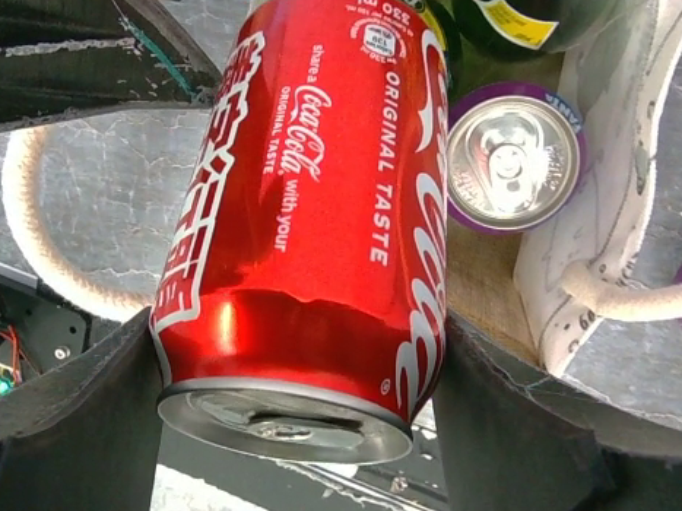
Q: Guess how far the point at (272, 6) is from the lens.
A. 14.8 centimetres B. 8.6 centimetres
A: A. 14.8 centimetres
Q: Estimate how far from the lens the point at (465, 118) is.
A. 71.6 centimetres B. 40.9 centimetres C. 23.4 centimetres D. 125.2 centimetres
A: C. 23.4 centimetres
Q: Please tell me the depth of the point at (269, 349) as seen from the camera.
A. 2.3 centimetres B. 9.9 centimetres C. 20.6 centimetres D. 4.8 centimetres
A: B. 9.9 centimetres
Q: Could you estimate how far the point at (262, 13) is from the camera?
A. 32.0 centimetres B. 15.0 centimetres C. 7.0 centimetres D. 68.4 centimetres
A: B. 15.0 centimetres
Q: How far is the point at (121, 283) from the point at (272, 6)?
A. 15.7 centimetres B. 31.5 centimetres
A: B. 31.5 centimetres
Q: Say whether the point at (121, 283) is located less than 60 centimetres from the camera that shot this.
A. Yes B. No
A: A. Yes
